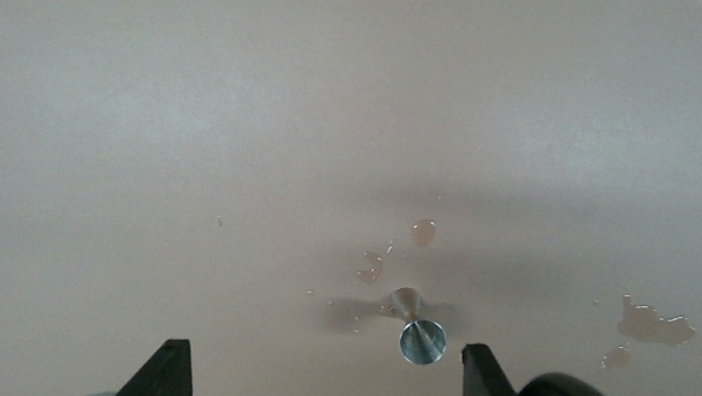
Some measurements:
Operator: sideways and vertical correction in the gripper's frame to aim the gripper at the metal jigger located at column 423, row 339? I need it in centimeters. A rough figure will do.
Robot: right by 8, down by 12
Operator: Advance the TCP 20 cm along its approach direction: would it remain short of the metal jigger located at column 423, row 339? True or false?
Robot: true
